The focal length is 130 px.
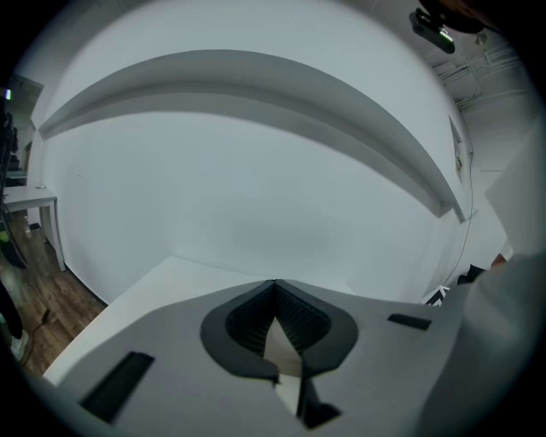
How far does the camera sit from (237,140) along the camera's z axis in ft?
1.32

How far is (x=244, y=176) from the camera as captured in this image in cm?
42.5

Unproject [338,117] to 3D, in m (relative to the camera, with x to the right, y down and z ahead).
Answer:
(0.274, -0.422, 0.429)

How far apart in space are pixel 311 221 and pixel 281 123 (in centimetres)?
38.6

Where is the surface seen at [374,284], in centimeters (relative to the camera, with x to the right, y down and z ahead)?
(59.6, 39.6, 58.8)

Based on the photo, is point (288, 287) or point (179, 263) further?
point (179, 263)

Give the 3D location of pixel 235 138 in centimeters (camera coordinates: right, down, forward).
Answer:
(-13.4, -27.5, 40.0)

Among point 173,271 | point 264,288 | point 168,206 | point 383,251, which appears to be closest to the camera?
point 264,288

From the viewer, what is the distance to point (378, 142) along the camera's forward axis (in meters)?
0.47

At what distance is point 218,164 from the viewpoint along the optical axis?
40.8 centimetres

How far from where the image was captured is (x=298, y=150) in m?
0.43

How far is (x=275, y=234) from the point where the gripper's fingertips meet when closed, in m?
0.36

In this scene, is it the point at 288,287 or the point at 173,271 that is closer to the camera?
the point at 288,287

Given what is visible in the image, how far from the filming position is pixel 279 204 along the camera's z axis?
0.46 metres

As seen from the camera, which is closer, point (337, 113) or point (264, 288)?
point (264, 288)

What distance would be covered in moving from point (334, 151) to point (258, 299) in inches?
21.65

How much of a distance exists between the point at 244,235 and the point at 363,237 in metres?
0.53

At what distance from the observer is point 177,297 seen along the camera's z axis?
271 mm

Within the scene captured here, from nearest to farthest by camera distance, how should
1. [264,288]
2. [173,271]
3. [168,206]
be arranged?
[264,288]
[173,271]
[168,206]

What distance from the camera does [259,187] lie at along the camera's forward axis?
1.434ft

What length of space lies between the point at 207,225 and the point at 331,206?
0.47 metres

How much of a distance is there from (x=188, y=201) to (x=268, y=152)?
339 mm

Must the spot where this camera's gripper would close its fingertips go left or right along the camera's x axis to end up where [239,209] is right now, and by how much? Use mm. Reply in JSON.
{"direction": "left", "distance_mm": 127}

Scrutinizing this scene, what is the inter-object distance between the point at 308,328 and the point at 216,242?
456mm

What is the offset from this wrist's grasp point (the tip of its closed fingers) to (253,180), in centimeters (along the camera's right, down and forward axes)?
(-7.5, -18.0, 32.1)

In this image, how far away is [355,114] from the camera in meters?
0.38

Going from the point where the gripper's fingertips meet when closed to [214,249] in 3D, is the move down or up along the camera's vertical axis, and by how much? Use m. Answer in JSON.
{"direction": "down", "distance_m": 0.071}
